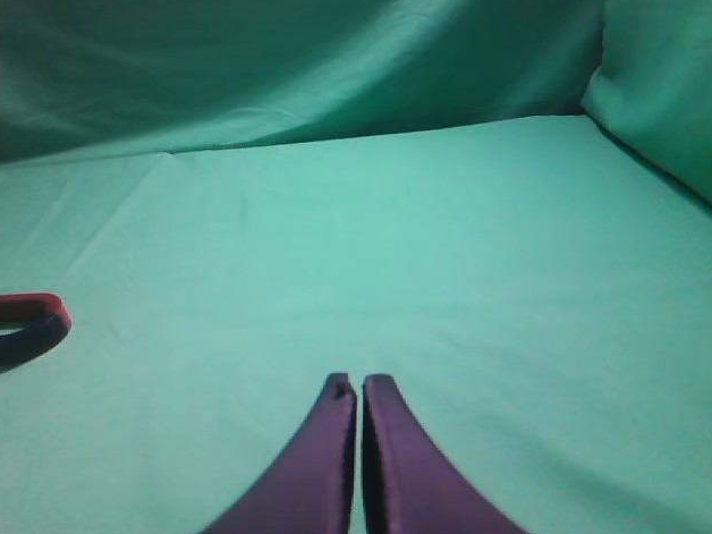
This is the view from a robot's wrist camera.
What's the distance to the point at (484, 228) from the camera position in centimetres? Answer: 46.4 cm.
Find the distance between the point at (303, 491) and the camera. Measure in centimetres. Answer: 7.3 cm.
How far into the scene is the point at (45, 217), counting from the camera in centimetres? Answer: 58.6 cm.
